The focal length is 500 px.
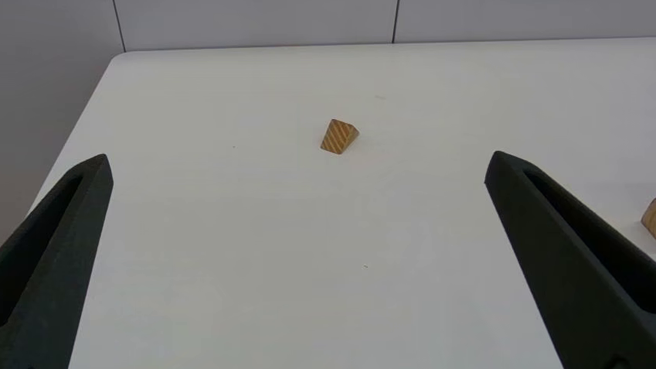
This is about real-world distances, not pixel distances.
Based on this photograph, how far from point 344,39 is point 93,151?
1.311 feet

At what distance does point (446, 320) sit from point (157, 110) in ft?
1.341

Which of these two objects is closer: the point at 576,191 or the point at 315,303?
the point at 315,303

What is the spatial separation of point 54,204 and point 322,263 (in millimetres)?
338

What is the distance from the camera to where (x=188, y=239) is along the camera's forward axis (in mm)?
432

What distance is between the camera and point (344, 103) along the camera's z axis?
2.035 feet

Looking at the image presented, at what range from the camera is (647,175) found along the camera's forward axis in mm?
540

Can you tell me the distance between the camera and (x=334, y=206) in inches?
18.79

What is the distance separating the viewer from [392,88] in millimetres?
651

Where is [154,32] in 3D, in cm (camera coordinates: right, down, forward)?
(-25.4, -22.2, 70.6)

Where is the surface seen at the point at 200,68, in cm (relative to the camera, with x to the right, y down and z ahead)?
(-17.7, -16.0, 67.4)

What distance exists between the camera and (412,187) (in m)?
0.504

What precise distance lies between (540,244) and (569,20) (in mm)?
767

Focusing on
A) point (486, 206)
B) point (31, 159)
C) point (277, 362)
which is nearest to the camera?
point (277, 362)

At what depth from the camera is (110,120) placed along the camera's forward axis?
1.864 feet

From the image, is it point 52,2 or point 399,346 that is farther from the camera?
point 52,2

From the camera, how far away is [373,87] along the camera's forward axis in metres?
0.653

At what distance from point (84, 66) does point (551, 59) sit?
0.680 metres

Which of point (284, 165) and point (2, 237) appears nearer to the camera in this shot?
point (284, 165)

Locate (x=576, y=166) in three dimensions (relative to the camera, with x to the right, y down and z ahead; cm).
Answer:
(25.3, -1.8, 54.5)

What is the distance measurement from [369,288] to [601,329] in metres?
0.325

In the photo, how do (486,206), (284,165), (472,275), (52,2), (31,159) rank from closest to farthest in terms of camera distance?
1. (472,275)
2. (486,206)
3. (284,165)
4. (52,2)
5. (31,159)

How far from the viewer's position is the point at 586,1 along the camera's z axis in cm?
74.7
